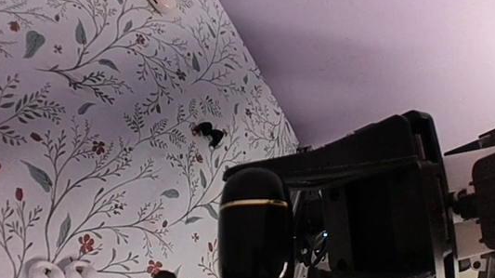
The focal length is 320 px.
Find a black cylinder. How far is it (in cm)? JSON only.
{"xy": [255, 235], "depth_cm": 8.2}
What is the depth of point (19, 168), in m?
0.195
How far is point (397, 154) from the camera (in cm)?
12.2
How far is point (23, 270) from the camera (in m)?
0.168
